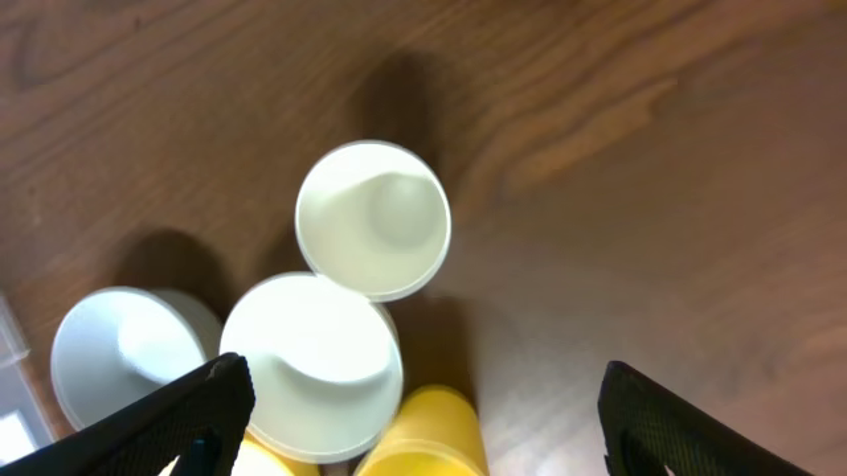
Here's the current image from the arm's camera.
How far across, left or right, is the yellow cup @ (x=430, y=443) from the jaws, in millimetres? Answer: 5mm to the right
Along the tool's pointing axis, how far past the tip is the yellow cup @ (x=430, y=443), in millimetres? Answer: about 85mm
